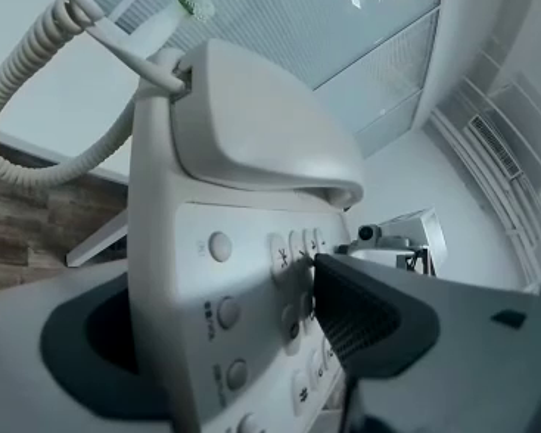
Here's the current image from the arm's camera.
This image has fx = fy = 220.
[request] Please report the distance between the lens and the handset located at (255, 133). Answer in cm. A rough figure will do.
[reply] Somewhere near 6 cm.
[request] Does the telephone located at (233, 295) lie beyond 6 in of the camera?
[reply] No
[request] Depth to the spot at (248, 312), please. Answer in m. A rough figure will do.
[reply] Its depth is about 0.07 m.
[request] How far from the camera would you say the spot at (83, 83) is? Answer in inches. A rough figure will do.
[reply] 11 in, roughly.
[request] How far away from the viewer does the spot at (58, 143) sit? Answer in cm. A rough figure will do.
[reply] 22 cm from the camera.
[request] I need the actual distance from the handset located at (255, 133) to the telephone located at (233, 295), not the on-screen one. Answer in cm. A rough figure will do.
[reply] Roughly 5 cm in a straight line.
